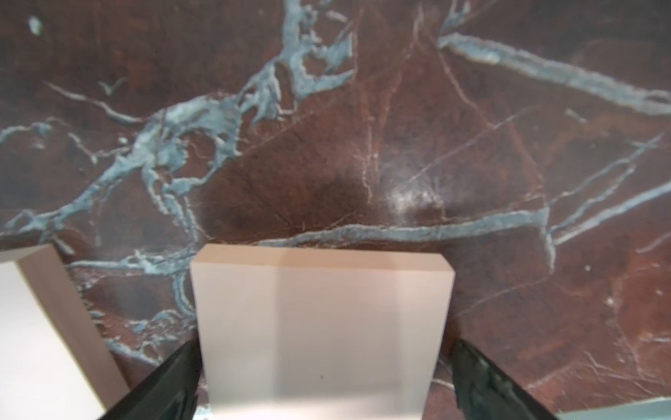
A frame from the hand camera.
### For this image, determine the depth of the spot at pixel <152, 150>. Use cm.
Close to 7.2cm.

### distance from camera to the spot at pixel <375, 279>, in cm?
I'd say 7.6cm.

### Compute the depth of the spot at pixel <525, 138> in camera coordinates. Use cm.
The camera is 7.6cm from the spot at pixel <525, 138>.

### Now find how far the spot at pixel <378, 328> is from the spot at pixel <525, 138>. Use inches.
Roughly 2.7in.

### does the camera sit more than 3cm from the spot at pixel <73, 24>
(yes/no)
Yes

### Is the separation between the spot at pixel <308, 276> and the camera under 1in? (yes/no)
No

